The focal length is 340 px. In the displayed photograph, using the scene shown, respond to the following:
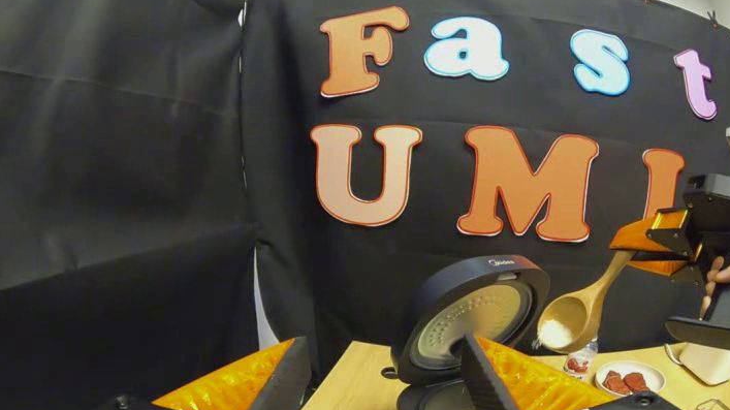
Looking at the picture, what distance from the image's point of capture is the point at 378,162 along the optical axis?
879 millimetres

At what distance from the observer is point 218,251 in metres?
0.827

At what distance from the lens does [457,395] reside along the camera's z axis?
1.568 feet

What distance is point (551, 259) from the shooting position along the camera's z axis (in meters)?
0.764

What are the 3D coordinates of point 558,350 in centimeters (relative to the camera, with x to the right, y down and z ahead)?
(24.7, 21.6, 33.4)

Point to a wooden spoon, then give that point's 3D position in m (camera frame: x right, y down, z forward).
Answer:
(580,311), at (0.269, 0.154, 0.330)

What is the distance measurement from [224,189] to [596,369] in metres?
1.198

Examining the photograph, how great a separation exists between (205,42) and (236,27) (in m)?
0.204

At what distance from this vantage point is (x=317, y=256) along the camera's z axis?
40.20 inches

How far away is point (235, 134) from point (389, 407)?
3.044 feet

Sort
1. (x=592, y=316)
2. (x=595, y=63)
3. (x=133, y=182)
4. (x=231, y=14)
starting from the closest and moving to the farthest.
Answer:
1. (x=592, y=316)
2. (x=133, y=182)
3. (x=595, y=63)
4. (x=231, y=14)

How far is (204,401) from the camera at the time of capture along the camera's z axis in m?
0.085

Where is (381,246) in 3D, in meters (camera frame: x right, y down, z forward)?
(0.046, 0.131, 0.913)

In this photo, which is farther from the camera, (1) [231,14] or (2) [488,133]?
(1) [231,14]

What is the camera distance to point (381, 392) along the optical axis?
25.24 inches

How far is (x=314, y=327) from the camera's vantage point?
1091mm

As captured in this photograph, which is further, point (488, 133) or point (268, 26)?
point (268, 26)

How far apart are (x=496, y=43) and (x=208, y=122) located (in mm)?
838
